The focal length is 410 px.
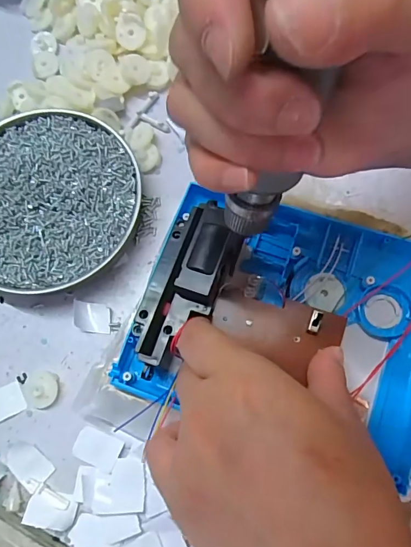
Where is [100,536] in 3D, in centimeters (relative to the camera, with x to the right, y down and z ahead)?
(-6.1, 15.3, 23.2)

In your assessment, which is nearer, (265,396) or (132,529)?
(265,396)

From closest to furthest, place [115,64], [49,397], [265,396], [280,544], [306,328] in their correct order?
[280,544] → [265,396] → [306,328] → [49,397] → [115,64]

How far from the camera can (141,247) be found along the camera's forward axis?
29.5cm

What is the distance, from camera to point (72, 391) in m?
0.265

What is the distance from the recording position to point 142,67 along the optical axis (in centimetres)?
32.2

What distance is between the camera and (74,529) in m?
0.236

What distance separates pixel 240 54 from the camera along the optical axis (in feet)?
0.339

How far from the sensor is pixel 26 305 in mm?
285

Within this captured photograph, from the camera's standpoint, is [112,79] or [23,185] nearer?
[23,185]

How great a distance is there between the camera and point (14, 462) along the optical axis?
0.252 m

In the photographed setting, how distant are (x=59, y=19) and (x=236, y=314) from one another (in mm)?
291

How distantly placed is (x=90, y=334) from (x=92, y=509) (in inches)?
4.19

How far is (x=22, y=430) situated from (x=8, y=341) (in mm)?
60

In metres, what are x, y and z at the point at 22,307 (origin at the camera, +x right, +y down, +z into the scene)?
(-0.128, 0.024, 0.284)

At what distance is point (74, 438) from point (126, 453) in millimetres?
36

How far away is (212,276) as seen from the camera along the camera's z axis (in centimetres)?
21.1

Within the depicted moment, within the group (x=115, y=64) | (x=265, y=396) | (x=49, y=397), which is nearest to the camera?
(x=265, y=396)

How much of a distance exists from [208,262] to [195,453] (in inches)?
3.75

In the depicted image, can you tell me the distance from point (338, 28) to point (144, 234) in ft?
0.715

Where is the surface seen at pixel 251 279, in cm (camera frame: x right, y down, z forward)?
(2.7, 0.4, 24.9)

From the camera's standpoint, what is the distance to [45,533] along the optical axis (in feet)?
0.768
